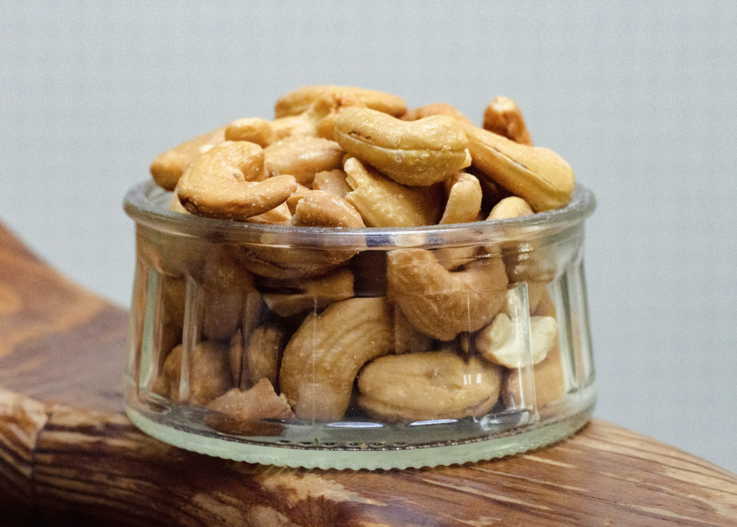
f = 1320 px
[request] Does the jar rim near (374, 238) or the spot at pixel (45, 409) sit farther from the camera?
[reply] spot at pixel (45, 409)
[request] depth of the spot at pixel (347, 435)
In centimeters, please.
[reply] 22.8
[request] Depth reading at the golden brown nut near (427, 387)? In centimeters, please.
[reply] 22.6
